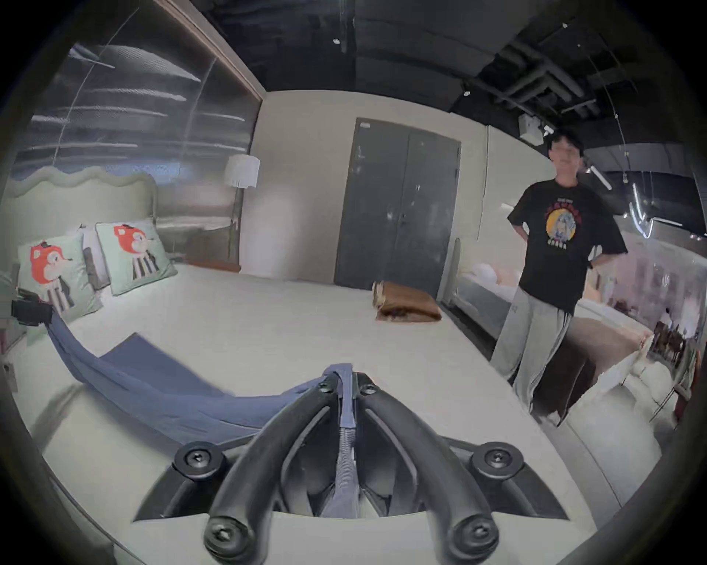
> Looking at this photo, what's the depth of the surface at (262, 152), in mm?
about 2277 millimeters
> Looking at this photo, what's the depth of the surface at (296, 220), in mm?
about 2528 millimeters
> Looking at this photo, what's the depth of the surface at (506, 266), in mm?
about 2373 millimeters
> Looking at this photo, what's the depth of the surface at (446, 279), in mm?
about 2726 millimeters
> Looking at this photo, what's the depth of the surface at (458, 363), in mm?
about 540 millimeters
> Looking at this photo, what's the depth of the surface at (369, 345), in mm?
about 593 millimeters
